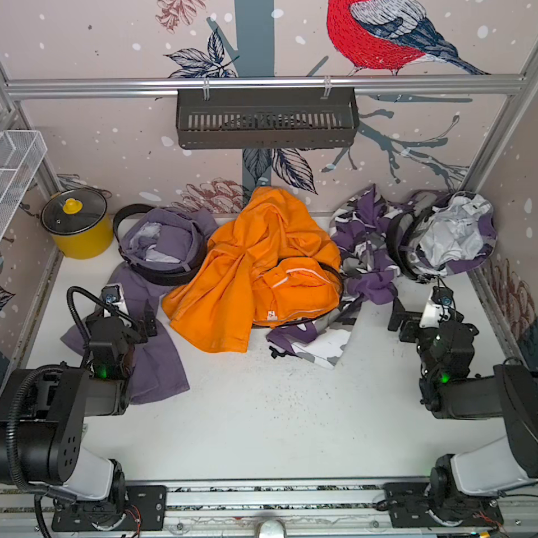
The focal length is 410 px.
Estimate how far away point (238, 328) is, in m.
0.92
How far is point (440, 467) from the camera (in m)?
0.69
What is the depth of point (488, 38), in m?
0.89
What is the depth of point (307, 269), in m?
1.04
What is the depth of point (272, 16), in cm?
87.0
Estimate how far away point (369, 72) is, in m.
0.95
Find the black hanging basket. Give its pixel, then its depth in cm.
(222, 119), 108.2 cm
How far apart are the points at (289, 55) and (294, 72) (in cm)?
4.1
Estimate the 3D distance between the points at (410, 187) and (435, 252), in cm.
22.3
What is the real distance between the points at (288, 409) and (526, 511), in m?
0.46
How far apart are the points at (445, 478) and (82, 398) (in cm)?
58.7
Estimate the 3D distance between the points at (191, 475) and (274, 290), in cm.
45.3
